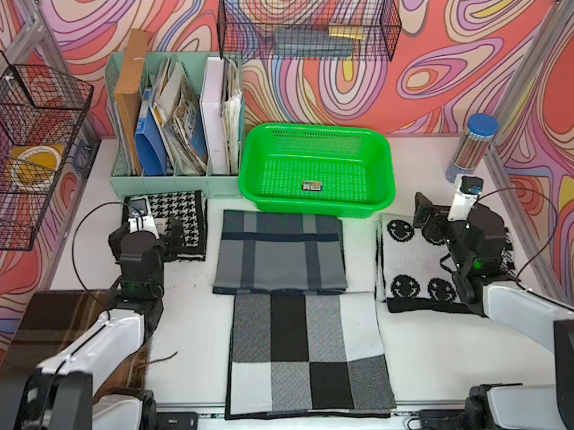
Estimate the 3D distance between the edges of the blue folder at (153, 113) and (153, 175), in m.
0.159
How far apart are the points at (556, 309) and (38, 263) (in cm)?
102.5
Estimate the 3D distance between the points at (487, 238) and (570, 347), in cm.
23.3
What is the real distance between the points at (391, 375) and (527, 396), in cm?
29.1
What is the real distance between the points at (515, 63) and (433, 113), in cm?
23.6
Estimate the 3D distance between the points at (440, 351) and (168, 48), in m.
0.930
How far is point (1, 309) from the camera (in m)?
0.856
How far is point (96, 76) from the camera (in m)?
1.084
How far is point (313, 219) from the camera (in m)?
1.012
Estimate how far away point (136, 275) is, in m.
0.663
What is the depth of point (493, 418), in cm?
64.2
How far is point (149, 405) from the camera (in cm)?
67.0
